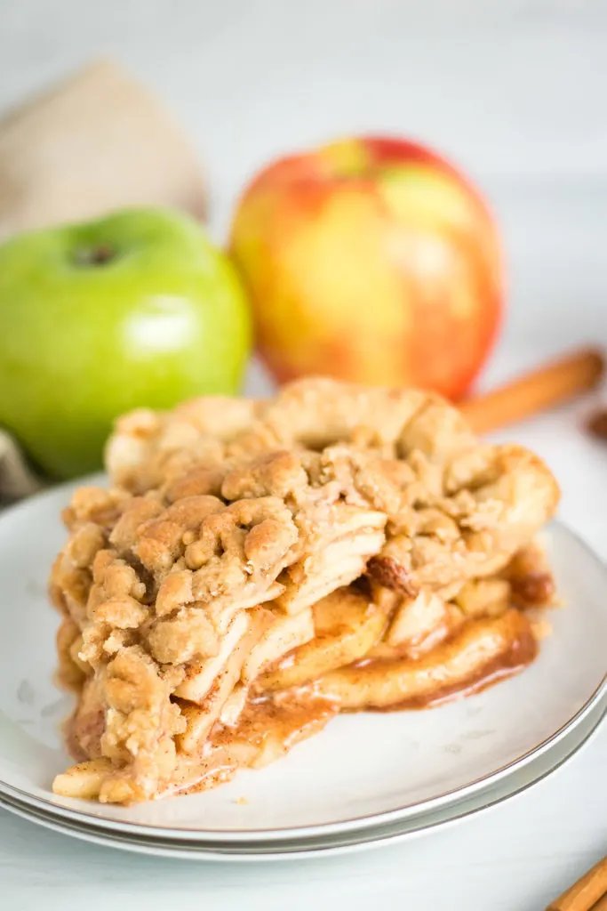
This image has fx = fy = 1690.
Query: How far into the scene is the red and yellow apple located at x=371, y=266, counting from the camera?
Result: Around 500 millimeters
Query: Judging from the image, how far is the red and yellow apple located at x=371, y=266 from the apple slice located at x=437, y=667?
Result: Around 170 millimeters
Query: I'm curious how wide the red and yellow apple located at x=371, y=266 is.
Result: Around 82 millimeters
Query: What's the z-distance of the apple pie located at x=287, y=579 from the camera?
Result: Around 348 millimeters
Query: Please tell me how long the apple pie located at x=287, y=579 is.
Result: Around 112 millimeters
